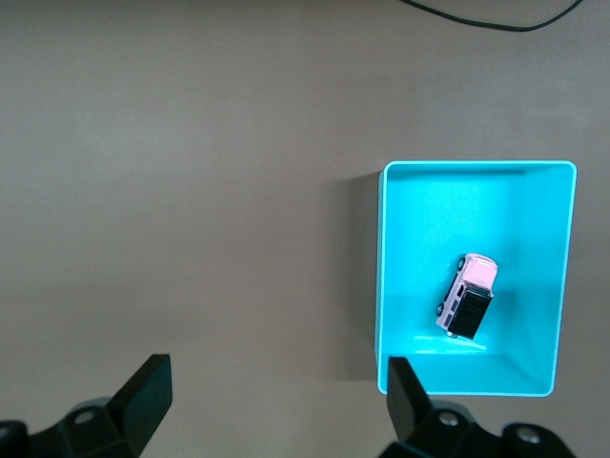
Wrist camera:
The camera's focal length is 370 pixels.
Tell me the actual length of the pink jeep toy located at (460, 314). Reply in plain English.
I make the pink jeep toy located at (460, 314) about 5.1 in.
